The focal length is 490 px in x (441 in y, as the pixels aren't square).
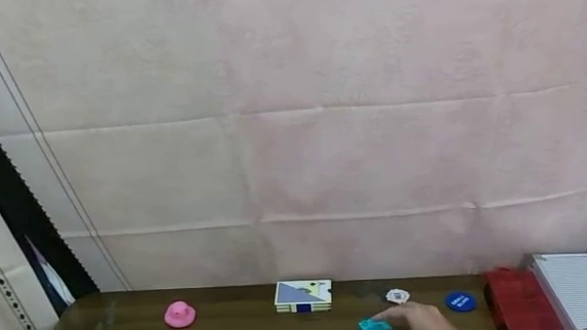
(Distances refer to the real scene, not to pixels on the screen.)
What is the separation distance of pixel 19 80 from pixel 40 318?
425mm

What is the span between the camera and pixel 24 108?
2.123 feet

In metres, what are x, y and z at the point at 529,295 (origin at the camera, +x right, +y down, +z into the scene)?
(0.361, 0.218, 0.700)

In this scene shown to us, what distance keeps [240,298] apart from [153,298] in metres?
0.161

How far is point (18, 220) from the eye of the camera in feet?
2.458

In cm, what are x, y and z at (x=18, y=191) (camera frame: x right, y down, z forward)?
(-39.2, 4.4, 72.1)

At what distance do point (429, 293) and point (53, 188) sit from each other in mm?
603

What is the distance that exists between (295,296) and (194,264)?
7.07 inches

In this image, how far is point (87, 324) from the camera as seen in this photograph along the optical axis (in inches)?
30.74

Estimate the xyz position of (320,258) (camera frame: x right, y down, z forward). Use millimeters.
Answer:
(44, 170, 785)

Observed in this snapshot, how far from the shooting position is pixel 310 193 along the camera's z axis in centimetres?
72.1

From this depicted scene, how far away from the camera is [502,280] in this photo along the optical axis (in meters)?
0.740

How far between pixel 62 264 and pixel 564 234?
83.5 cm

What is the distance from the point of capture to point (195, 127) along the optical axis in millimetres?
664

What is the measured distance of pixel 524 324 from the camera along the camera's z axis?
2.073ft

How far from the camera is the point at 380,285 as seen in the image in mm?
823

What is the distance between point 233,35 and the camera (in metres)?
0.607

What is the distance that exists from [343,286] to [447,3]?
1.660 feet
